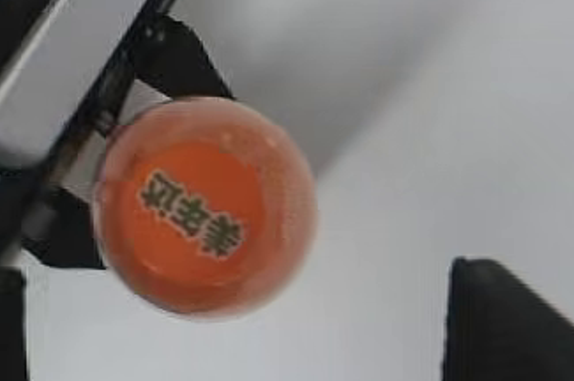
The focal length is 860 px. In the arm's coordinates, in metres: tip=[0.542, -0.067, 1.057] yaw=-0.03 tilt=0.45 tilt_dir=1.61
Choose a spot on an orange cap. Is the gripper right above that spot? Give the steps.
Orange cap: pixel (205, 209)
Where the gripper would land: (247, 280)
Error right in the picture ≈ -0.007 m
Error up in the picture ≈ 0.015 m
Picture right, in the arm's axes = (cos(yaw), sin(yaw)) = (cos(-0.03), sin(-0.03)) = (1.000, -0.030)
Picture up, in the arm's axes = (-sin(yaw), cos(yaw)) = (0.030, 1.000)
Move = error right × picture right + error up × picture up = -0.007 × (1.000, -0.030) + 0.015 × (0.030, 1.000) = (-0.007, 0.015) m
New position = tip + move = (0.542, -0.067) + (-0.007, 0.015) = (0.535, -0.052) m
Length of the move = √((-0.007)² + 0.015²) = 0.017 m
Lined up (within 0.02 m)? 0.017 < 0.02, so yes
